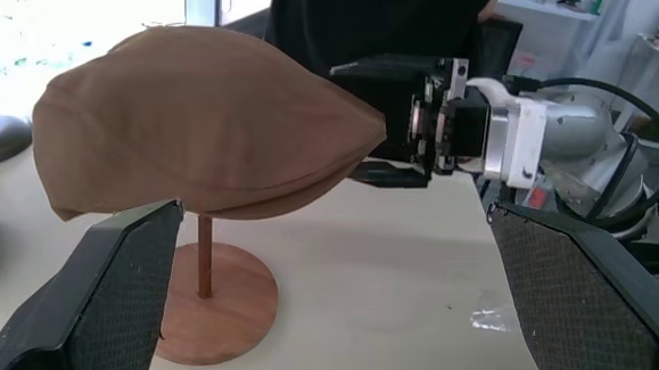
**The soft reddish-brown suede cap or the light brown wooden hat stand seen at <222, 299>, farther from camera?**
The light brown wooden hat stand

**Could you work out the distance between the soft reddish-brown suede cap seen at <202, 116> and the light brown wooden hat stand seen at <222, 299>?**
21.6 centimeters

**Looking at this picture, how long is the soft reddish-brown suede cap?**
20.1 centimeters

